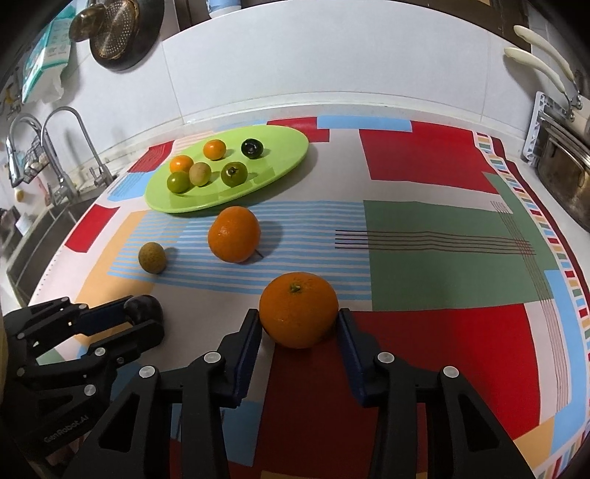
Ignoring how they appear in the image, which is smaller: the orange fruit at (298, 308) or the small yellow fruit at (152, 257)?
small yellow fruit

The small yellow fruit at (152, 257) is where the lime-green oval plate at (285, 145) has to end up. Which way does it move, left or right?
left

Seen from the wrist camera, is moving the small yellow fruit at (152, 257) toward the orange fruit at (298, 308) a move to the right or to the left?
right

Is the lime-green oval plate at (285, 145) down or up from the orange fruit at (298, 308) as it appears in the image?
up

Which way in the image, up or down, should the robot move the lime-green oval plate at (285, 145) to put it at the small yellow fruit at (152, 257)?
down

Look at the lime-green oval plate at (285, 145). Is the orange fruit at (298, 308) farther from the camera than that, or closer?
closer

